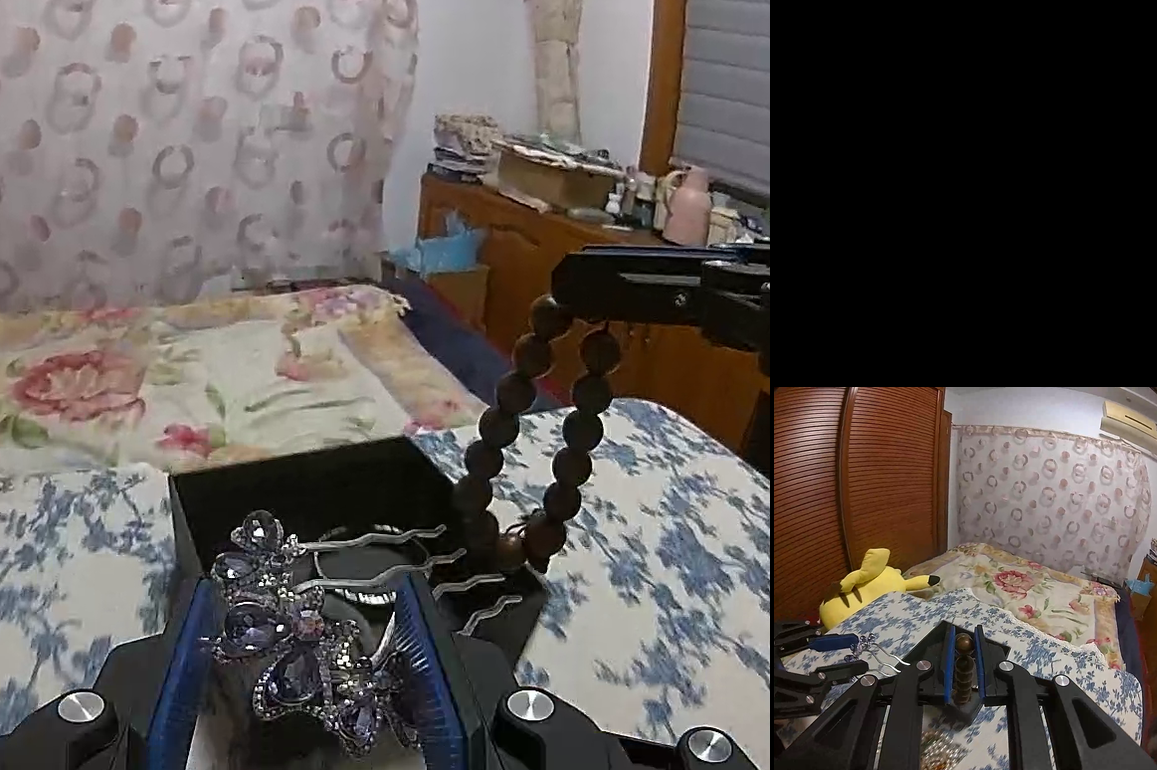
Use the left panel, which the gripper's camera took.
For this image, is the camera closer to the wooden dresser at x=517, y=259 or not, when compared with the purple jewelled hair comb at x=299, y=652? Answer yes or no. no
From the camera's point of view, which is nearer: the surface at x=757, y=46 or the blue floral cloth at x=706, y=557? The blue floral cloth at x=706, y=557 sits closer.
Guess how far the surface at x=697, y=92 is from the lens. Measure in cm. Around 168.2 cm.
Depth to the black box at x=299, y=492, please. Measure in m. Approximately 0.301 m.
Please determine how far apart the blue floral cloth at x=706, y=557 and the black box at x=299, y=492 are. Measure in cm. About 26.2 cm apart.
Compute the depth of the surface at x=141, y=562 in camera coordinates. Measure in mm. Depth: 290 mm.
